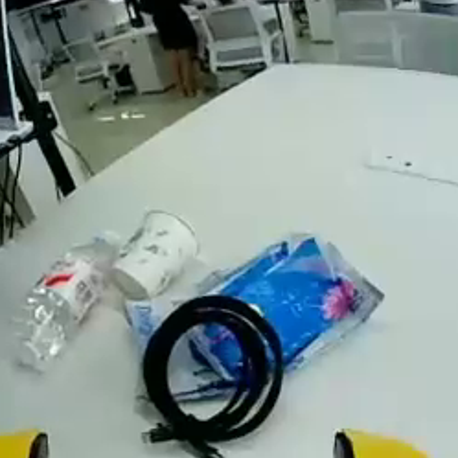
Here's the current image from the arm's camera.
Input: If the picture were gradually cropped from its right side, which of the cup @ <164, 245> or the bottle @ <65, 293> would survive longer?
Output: The bottle
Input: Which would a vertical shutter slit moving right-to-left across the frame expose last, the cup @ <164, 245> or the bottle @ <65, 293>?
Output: The bottle
